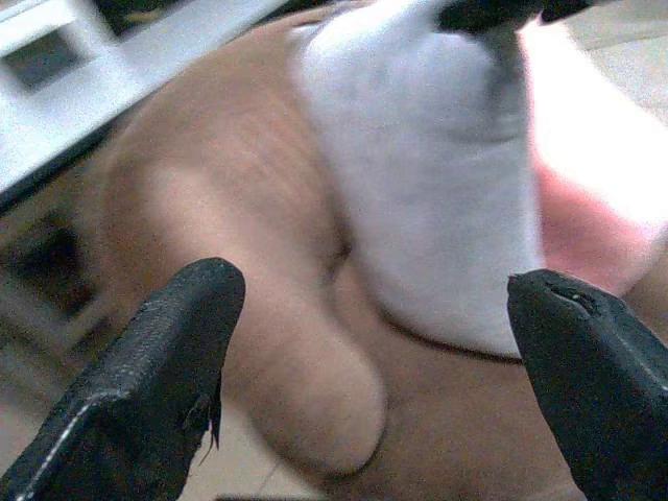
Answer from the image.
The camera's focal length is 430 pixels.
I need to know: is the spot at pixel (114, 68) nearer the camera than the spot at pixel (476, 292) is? no
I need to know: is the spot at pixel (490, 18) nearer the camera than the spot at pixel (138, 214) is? yes
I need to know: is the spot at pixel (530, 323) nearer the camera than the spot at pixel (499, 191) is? yes
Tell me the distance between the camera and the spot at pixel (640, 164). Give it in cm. 49.3 cm
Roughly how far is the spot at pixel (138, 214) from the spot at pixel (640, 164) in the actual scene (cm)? 57.3 cm
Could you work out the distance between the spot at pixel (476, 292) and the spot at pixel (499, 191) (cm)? 11.6 cm
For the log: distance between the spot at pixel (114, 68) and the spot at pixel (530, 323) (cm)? 94.6 cm
